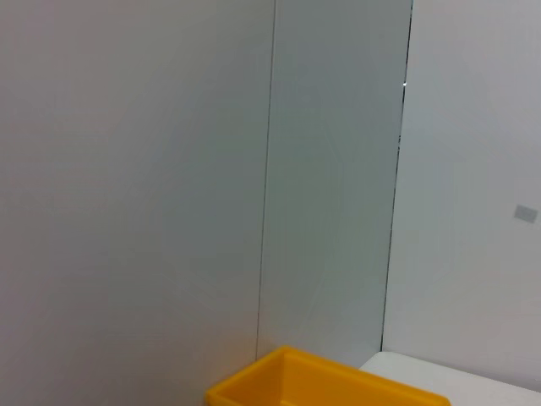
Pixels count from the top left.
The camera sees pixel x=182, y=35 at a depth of 38.8 centimeters.
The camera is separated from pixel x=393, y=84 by 77.7 centimeters.
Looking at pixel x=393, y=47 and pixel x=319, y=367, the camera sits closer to pixel x=319, y=367.
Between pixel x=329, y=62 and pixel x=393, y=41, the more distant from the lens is pixel x=393, y=41.
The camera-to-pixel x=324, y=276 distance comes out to 66.6 centimeters.
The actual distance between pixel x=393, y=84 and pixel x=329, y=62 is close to 22.1 centimeters.
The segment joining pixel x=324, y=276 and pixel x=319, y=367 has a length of 14.1 centimeters.
